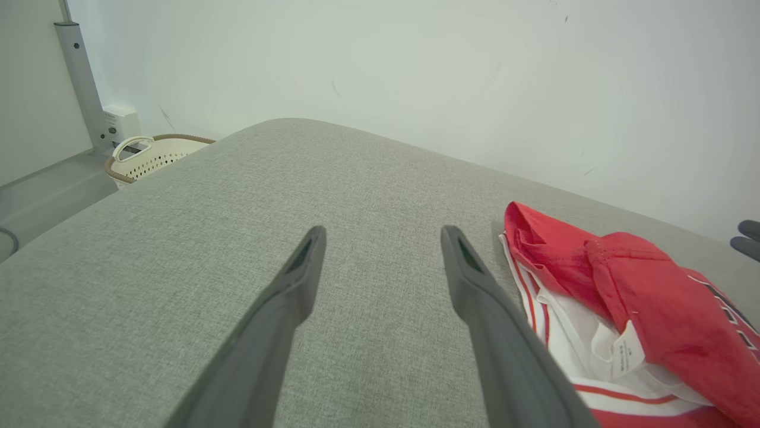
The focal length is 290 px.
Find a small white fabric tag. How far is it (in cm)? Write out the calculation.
Position in the image: (626, 346)
Endpoints: (628, 320), (628, 372)
Apparent span = 372 - 320 = 52 px
True span ~ 3.0 cm
Depth = focal length * true span / apparent span = 290 * 3.0 / 52 = 16.7 cm
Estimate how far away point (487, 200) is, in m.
0.338
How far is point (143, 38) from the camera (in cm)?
63.2
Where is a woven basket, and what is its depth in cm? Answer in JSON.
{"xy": [170, 146], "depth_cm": 70.2}
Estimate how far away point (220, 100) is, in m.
0.669
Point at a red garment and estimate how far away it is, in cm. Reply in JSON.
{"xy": [610, 271], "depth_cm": 20.4}
